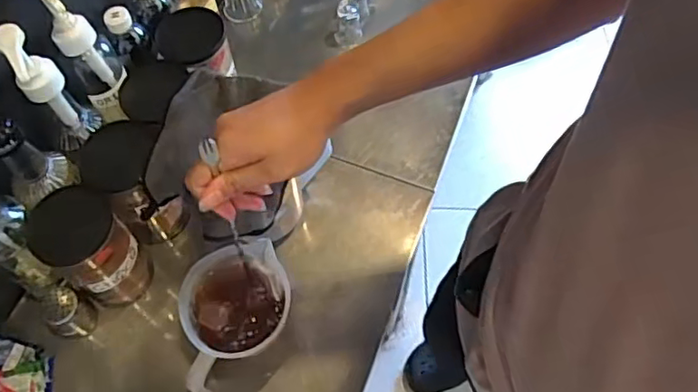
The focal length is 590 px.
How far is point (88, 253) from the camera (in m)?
0.666
